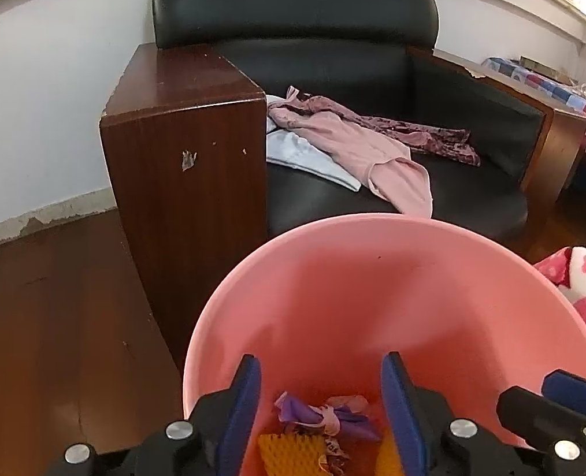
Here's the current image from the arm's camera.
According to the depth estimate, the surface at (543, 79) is 107 centimeters from the camera.
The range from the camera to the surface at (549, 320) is 18 centimeters.
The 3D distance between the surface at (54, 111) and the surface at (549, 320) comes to 122 centimeters.
